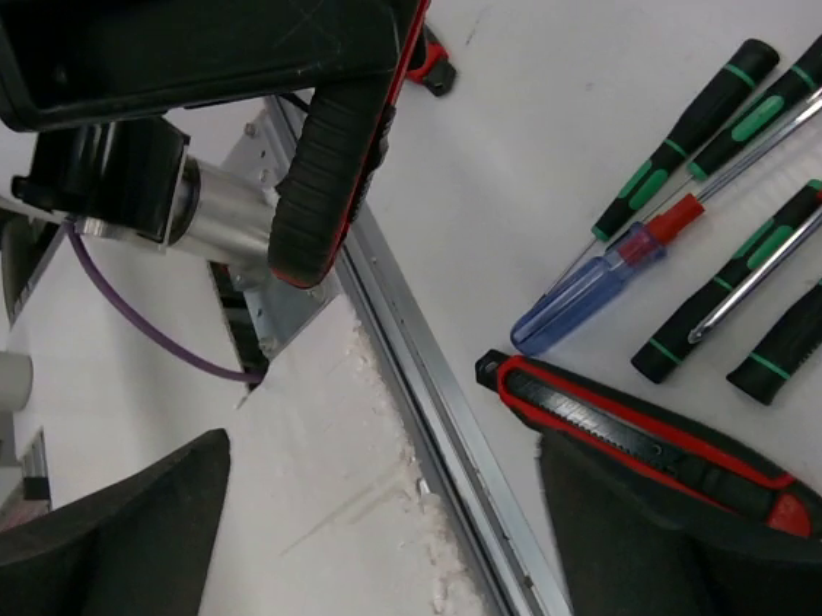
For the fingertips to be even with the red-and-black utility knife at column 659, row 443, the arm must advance 4.6 centimeters.
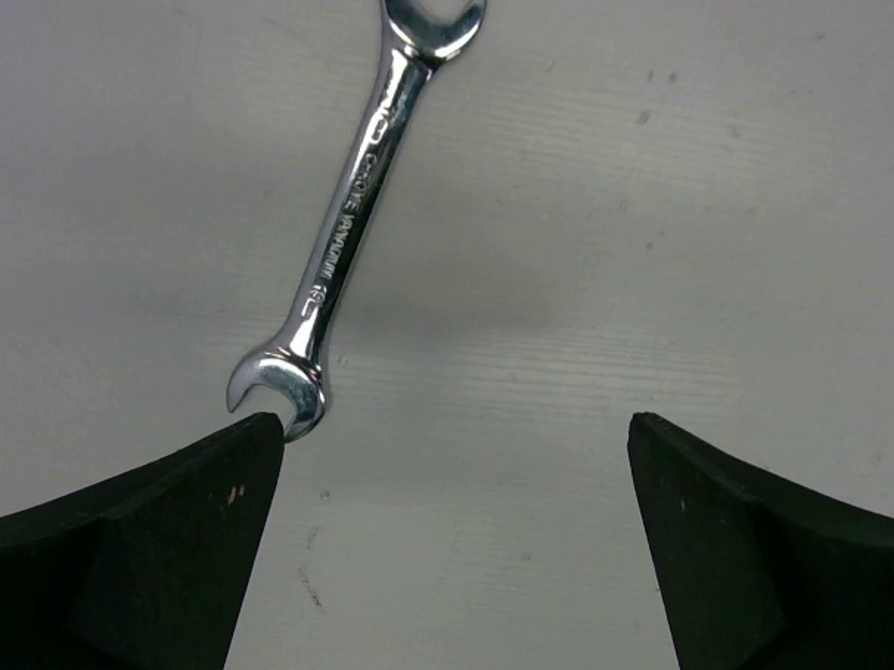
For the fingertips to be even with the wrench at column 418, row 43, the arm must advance 11.9 centimeters.
